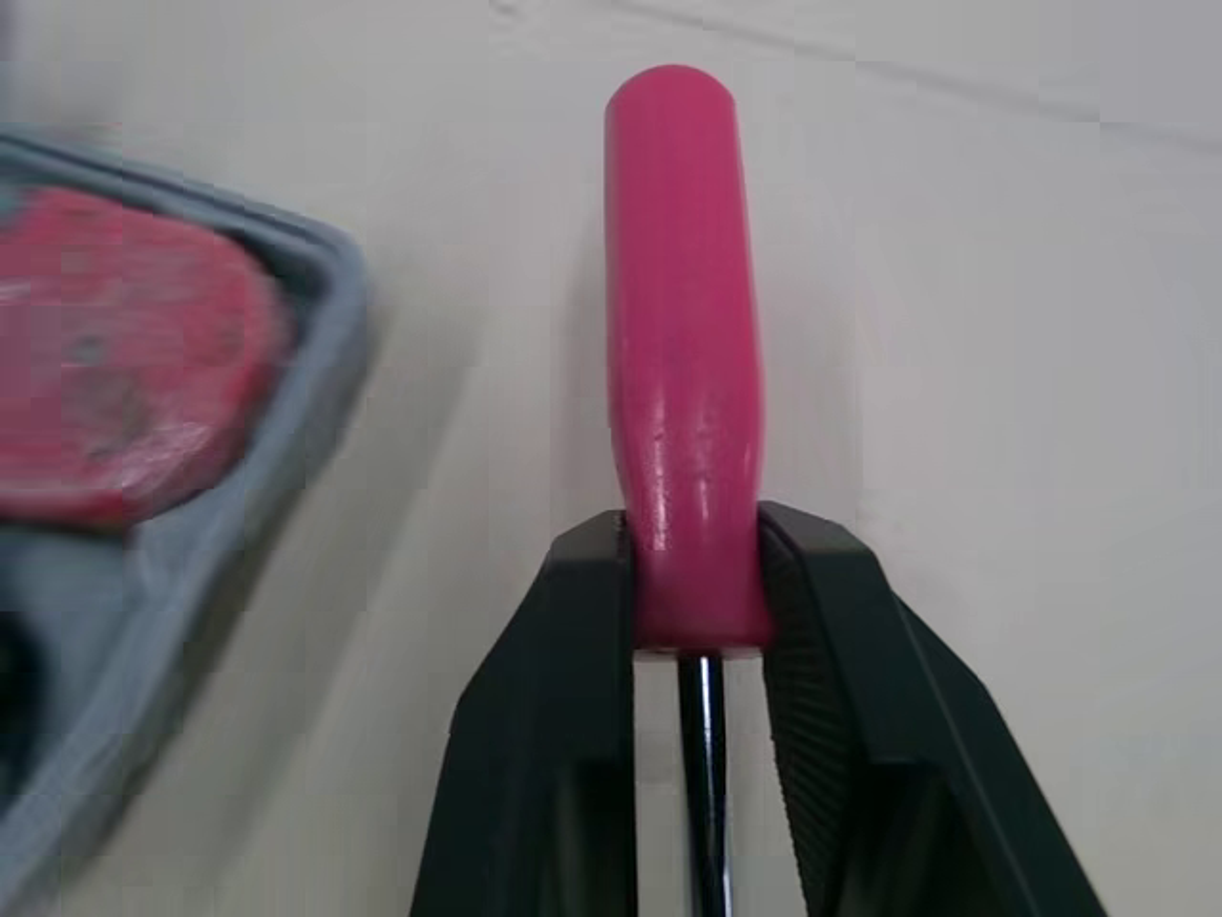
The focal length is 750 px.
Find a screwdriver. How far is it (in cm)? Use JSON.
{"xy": [678, 325], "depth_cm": 9.9}
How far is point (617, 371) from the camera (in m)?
0.102
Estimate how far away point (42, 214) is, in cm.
13.8
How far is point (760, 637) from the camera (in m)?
0.085
